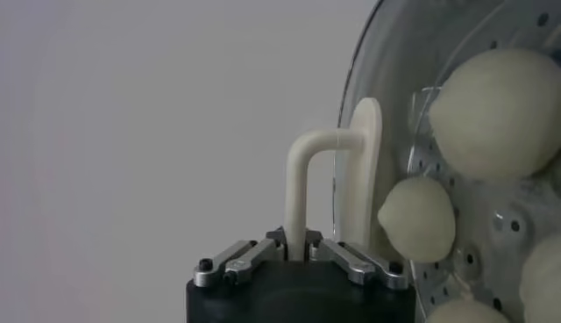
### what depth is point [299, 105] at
Close to 49.5 cm.

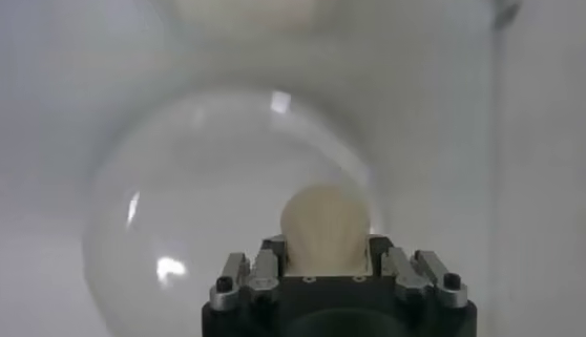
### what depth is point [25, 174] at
Close to 36.5 cm.

